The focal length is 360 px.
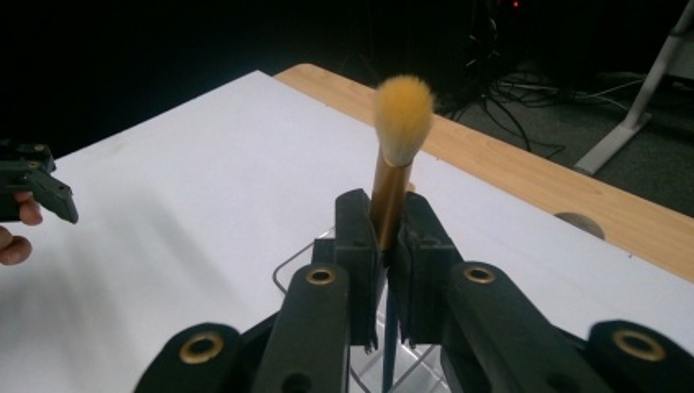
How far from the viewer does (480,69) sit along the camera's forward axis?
1671mm

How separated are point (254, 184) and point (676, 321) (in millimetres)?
396

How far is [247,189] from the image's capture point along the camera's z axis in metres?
0.413

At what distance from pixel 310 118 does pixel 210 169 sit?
155mm

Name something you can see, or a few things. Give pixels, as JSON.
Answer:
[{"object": "holder", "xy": [287, 271]}]

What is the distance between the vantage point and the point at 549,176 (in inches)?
15.74

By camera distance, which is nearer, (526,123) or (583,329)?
(583,329)

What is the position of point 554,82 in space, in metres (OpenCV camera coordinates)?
(0.979, -0.536, 1.667)

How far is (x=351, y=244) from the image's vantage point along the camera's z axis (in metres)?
0.077

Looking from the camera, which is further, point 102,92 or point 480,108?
point 480,108

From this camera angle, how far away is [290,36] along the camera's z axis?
4.414 feet

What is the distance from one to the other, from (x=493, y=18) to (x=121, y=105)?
1.569 metres

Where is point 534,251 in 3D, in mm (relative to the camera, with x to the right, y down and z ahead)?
(165, 48, 311)

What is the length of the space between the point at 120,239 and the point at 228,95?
302 millimetres

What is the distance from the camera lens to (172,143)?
1.639 ft

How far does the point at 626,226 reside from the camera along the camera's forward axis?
338 mm

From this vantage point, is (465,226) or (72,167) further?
(72,167)

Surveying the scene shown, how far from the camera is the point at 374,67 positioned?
1600 mm
